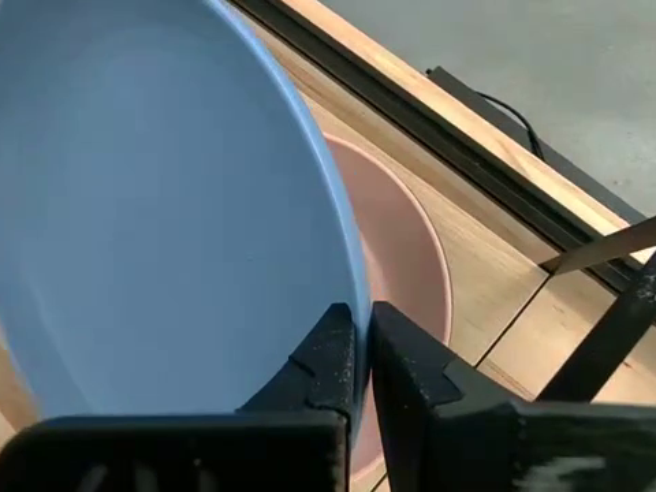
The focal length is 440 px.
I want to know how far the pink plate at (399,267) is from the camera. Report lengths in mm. 235 millimeters.
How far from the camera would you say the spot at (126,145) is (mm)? 152 millimeters.
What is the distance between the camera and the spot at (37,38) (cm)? 14 centimeters.
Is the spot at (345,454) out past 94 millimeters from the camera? No.
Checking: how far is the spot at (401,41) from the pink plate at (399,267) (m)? 1.20 meters.
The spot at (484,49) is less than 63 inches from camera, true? Yes.
